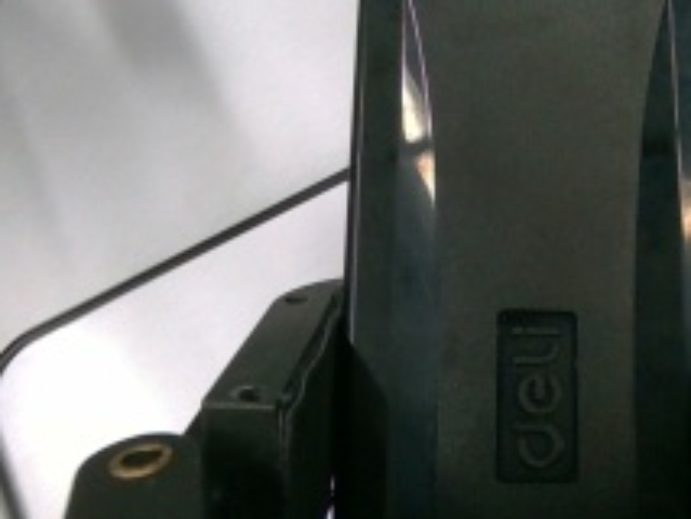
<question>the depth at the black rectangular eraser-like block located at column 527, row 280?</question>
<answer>7.7 centimeters</answer>
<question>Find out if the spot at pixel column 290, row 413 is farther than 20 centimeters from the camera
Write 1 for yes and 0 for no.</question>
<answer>0</answer>
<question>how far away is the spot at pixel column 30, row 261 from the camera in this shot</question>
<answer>20.1 centimeters</answer>
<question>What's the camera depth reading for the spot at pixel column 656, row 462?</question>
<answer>7.2 centimeters</answer>
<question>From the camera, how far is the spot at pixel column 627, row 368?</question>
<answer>7.4 centimeters</answer>
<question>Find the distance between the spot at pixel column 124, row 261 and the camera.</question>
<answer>19.5 centimeters</answer>
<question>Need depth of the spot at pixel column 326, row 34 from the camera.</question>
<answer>21.5 centimeters</answer>
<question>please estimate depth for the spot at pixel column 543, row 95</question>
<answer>7.9 centimeters</answer>
